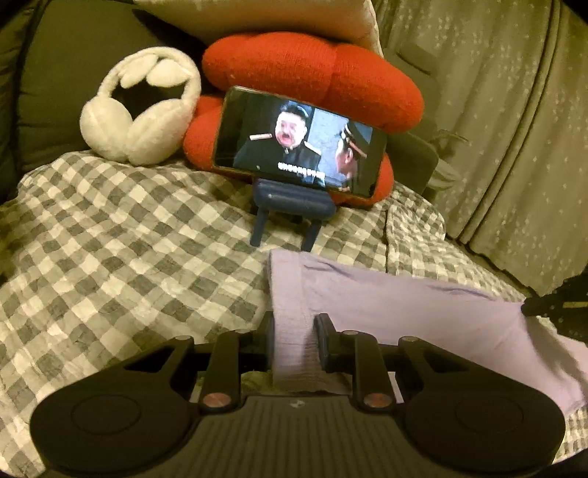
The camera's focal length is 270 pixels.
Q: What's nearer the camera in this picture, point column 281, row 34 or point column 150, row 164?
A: Closer: point column 281, row 34
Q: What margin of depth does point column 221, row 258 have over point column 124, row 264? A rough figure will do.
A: 4 cm behind.
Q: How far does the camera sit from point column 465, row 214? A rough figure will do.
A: Depth: 164 cm.
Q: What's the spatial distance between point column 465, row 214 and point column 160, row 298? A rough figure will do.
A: 197 cm or so.
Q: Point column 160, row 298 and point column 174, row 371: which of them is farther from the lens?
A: Point column 160, row 298, by depth.
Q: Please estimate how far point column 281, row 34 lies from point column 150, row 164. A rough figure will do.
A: Just about 24 cm.
